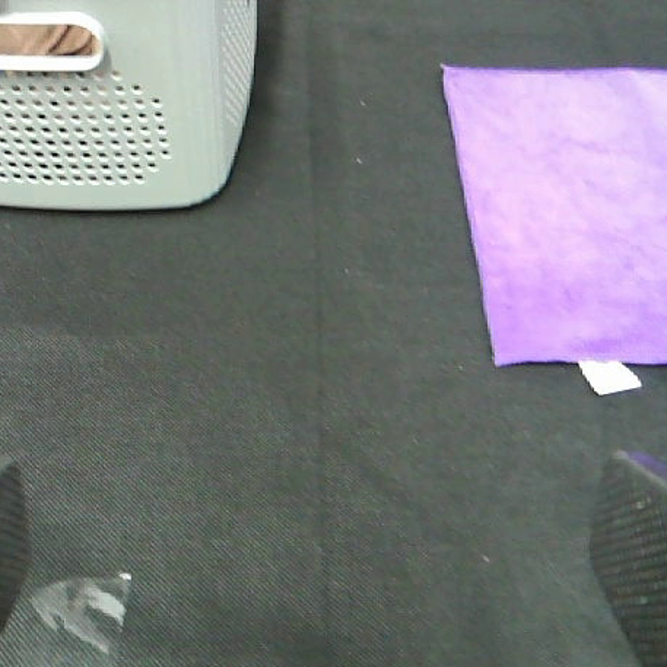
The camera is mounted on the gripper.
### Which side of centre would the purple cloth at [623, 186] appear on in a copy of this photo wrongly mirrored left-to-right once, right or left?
Left.

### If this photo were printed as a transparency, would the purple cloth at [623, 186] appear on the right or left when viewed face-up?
Right.

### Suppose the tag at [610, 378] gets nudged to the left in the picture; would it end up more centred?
Yes.

